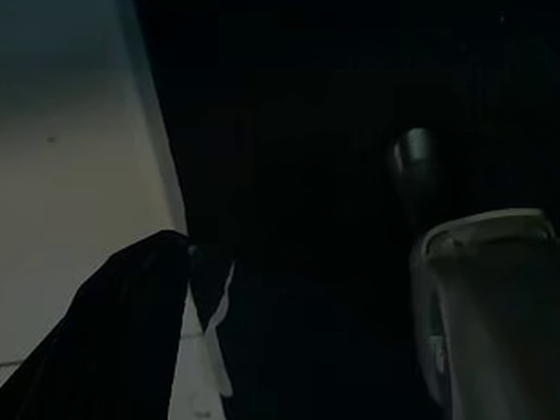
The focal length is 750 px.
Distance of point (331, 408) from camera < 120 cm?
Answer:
Yes
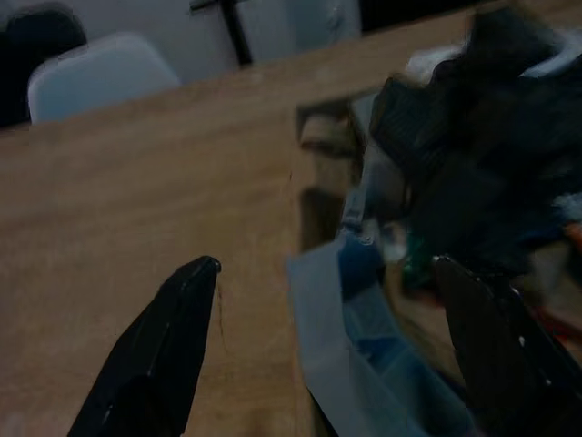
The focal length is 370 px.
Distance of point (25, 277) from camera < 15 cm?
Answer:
No
